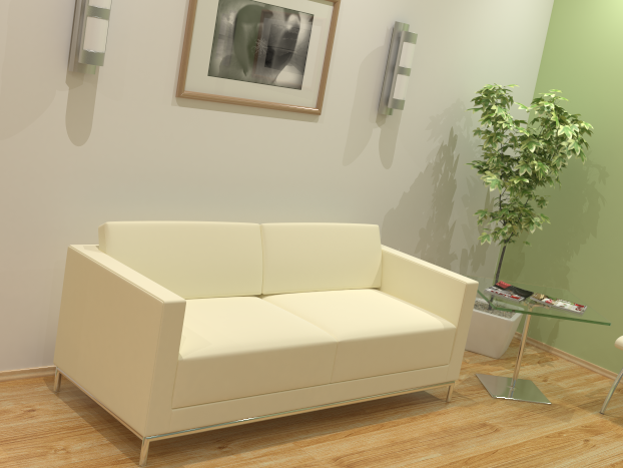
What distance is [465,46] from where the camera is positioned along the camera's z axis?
601cm

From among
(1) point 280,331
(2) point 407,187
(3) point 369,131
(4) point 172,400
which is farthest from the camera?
(2) point 407,187

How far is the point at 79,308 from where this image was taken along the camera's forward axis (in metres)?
4.21

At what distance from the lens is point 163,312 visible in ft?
12.1

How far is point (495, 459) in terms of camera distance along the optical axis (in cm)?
448

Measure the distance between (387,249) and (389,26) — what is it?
4.54 feet

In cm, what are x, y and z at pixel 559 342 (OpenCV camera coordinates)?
(183, 80, 647)

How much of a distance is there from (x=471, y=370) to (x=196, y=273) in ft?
7.18

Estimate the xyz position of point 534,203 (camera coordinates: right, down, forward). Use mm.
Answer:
(1690, -228, 6640)

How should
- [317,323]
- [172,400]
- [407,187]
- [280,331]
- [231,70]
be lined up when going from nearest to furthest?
[172,400], [280,331], [317,323], [231,70], [407,187]

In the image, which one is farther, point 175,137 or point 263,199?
point 263,199

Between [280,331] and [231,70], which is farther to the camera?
[231,70]

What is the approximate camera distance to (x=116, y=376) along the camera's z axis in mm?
3956

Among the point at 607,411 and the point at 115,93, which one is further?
the point at 607,411

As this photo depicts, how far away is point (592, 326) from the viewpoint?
20.5ft

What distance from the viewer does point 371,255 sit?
5377 mm

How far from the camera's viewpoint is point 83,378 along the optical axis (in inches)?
165

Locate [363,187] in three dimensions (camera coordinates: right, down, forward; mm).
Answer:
(334, -298, 5733)

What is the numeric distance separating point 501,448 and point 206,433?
155 centimetres

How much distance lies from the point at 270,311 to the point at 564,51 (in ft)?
10.8

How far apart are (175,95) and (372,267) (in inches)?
62.2

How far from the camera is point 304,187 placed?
5.41m

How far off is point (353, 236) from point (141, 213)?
127 centimetres
